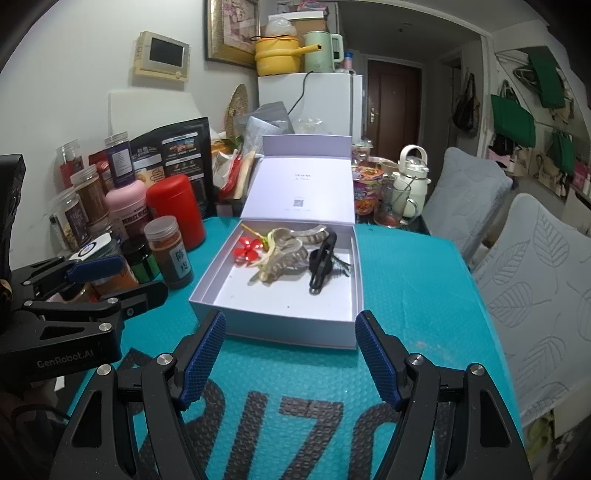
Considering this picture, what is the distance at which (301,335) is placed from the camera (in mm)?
264

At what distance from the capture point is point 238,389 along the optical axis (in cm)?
22.7

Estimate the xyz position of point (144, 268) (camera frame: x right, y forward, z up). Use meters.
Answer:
(-0.275, 0.366, -0.032)

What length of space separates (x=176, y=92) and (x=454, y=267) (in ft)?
2.958

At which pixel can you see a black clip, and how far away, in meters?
(321, 264), 0.358 meters

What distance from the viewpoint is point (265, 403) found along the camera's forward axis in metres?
0.212

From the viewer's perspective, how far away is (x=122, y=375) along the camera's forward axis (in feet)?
0.205

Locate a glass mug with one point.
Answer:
(395,207)

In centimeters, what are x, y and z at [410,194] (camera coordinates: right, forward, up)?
(30.3, 50.6, 14.5)

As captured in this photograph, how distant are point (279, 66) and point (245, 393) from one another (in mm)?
1171

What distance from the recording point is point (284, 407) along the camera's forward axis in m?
0.209

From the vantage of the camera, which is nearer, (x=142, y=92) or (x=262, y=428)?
(x=262, y=428)

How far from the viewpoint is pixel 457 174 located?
676 mm

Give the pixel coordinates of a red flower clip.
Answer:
(248, 251)

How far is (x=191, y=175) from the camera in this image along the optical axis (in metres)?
0.471

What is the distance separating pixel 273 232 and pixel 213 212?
23.2cm

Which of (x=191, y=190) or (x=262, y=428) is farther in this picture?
(x=191, y=190)

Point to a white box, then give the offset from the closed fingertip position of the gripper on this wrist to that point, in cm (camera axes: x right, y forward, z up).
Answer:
(207, 292), offset (-12.4, 18.8, -2.3)

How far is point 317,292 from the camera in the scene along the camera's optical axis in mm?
350

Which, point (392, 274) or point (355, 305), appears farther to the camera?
point (392, 274)

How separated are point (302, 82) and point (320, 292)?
987 millimetres

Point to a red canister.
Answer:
(181, 211)
